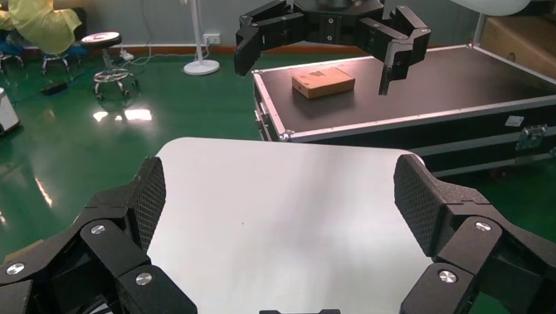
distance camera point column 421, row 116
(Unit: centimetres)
145 centimetres
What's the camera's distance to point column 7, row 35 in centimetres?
346 centimetres
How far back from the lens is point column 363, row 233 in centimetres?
61 centimetres
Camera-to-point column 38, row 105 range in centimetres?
261 centimetres
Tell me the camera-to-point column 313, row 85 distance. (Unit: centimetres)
161 centimetres
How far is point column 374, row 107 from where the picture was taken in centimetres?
152 centimetres
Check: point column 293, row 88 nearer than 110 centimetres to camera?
no
